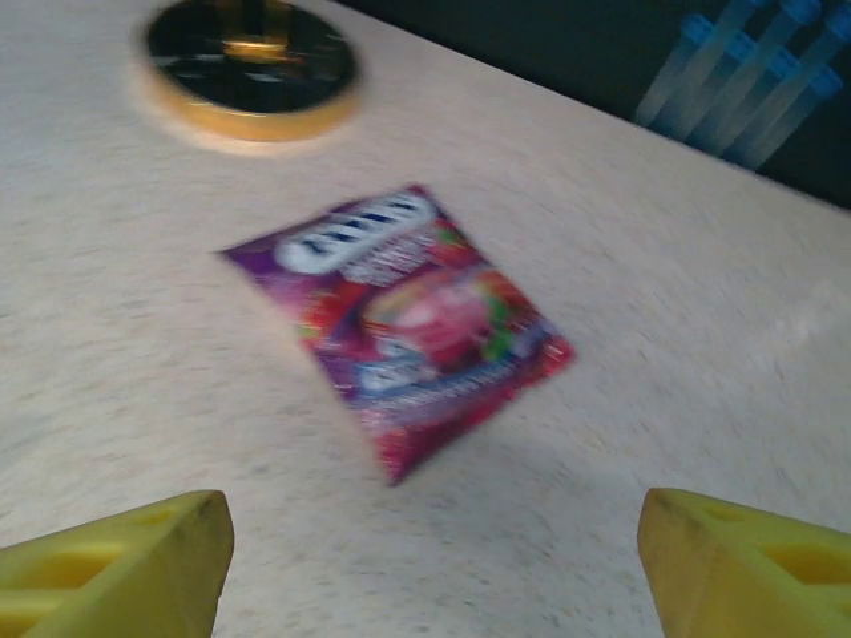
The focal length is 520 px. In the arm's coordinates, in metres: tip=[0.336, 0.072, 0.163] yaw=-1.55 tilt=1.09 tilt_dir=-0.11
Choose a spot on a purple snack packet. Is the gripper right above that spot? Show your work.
Purple snack packet: pixel (399, 319)
Where the gripper would land: (347, 615)
Gap right in the image ≈ 0.012 m
Gap up in the image ≈ 0.130 m
Image right, in the arm's axes = (cos(yaw), sin(yaw)) = (cos(-1.55), sin(-1.55)) = (0.021, -1.000)
Image up, in the arm's axes = (-sin(yaw), cos(yaw)) = (1.000, 0.021)
Move = gap right * image right + gap up * image up = 0.012 * (0.021, -1.000) + 0.130 * (1.000, 0.021) = (0.130, -0.009) m
New position = tip + move = (0.336, 0.072) + (0.130, -0.009) = (0.466, 0.063) m
Distance to move = sqrt(0.130^2 + (-0.009)^2) = 0.130 m
Lined up (within 0.02 m)? 0.130 >= 0.02, so no
